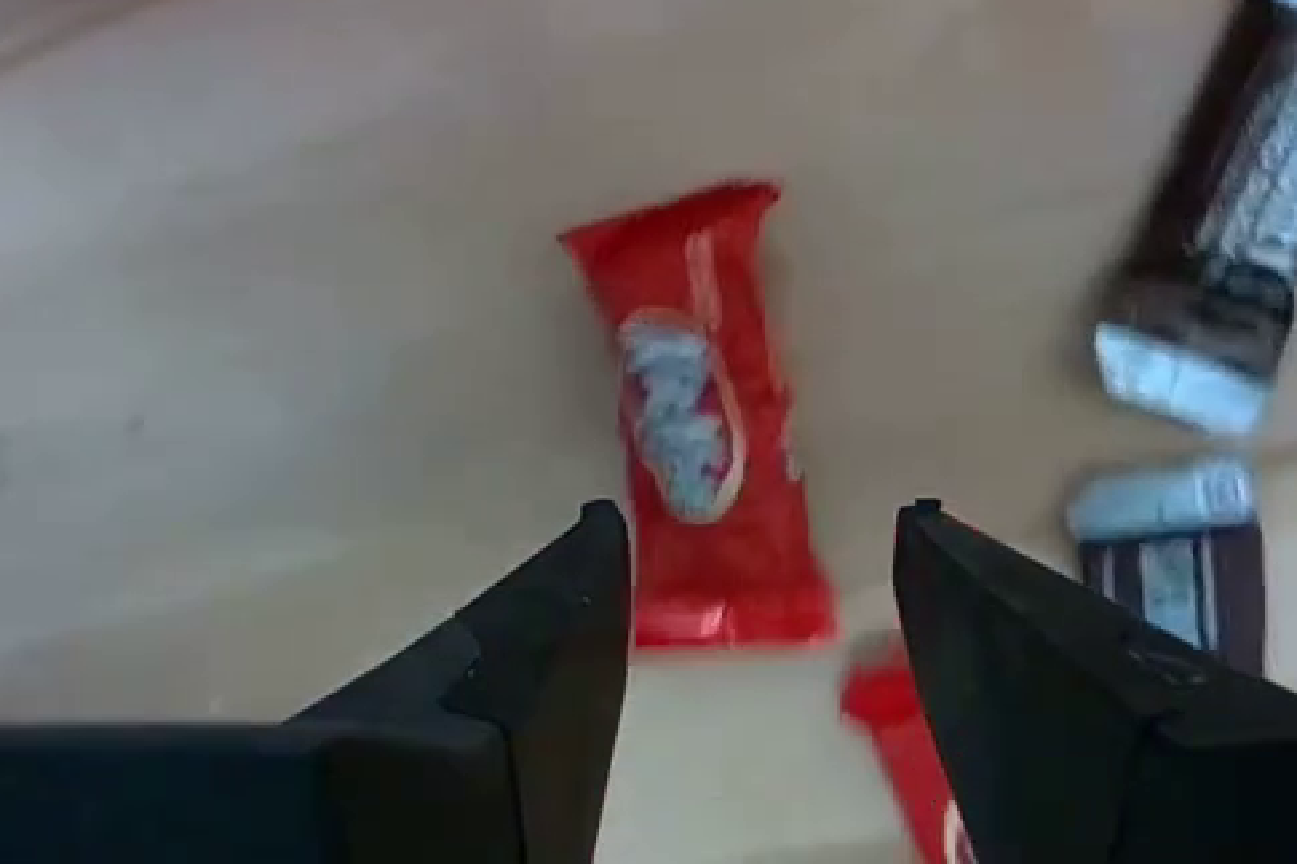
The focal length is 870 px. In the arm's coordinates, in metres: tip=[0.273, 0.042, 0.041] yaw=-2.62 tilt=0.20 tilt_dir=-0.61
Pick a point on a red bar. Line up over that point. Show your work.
Red bar: at (693, 410)
Where the gripper would land: (767, 462)
Error right in the image ≈ -0.013 m
Error up in the image ≈ 0.010 m
Image right, in the arm's axes = (cos(yaw), sin(yaw)) = (cos(-2.62), sin(-2.62)) = (-0.867, -0.498)
Image up, in the arm's axes = (-sin(yaw), cos(yaw)) = (0.498, -0.867)
Move = error right × image right + error up × image up = -0.013 × (-0.867, -0.498) + 0.010 × (0.498, -0.867) = (0.016, -0.002) m
Goal = tip + move = (0.273, 0.042) + (0.016, -0.002) = (0.289, 0.040) m
Distance to move = √(0.016² + (-0.002)²) = 0.016 m
Lined up already (within 0.02 m)? 0.016 < 0.02, so yes
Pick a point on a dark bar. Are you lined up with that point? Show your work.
Dark bar: at (1266, 177)
Where the gripper would land: (767, 462)
Error right in the image ≈ 0.079 m
Error up in the image ≈ 0.048 m
Image right, in the arm's axes = (cos(yaw), sin(yaw)) = (cos(-2.62), sin(-2.62)) = (-0.867, -0.498)
Image up, in the arm's axes = (-sin(yaw), cos(yaw)) = (0.498, -0.867)
Move = error right × image right + error up × image up = 0.079 × (-0.867, -0.498) + 0.048 × (0.498, -0.867) = (-0.045, -0.081) m
Goal = tip + move = (0.273, 0.042) + (-0.045, -0.081) = (0.228, -0.039) m
Distance to move = √((-0.045)² + (-0.081)²) = 0.093 m
Lined up (within 0.02 m)? 0.093 ≥ 0.02, so no
